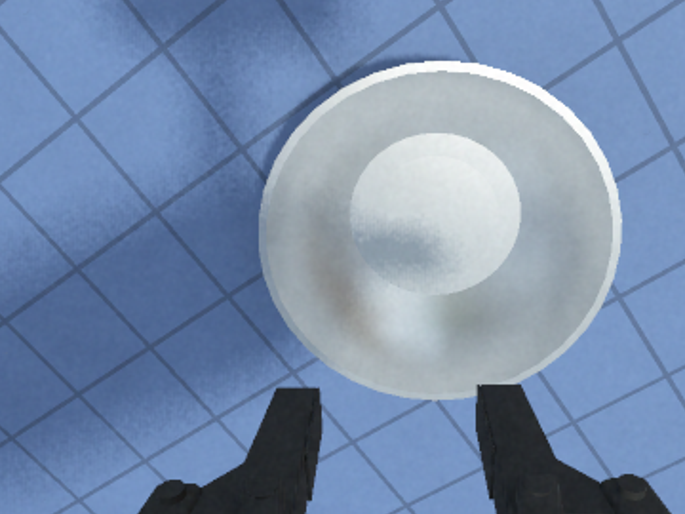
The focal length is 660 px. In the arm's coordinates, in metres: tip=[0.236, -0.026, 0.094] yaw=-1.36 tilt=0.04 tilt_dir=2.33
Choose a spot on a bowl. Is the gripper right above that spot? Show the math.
Bowl: pixel (440, 229)
Going straight down, the gripper lands at: (406, 208)
Error right in the image ≈ 0.013 m
Error up in the image ≈ -0.009 m
Image right, in the arm's axes = (cos(yaw), sin(yaw)) = (cos(-1.36), sin(-1.36)) = (0.209, -0.978)
Image up, in the arm's axes = (-sin(yaw), cos(yaw)) = (0.978, 0.209)
Move = error right × image right + error up × image up = 0.013 × (0.209, -0.978) + (-0.009) × (0.978, 0.209) = (-0.006, -0.015) m
Goal = tip + move = (0.236, -0.026) + (-0.006, -0.015) = (0.230, -0.041) m
Distance to move = √((-0.006)² + (-0.015)²) = 0.016 m
Lined up (within 0.02 m)? 0.016 < 0.02, so yes
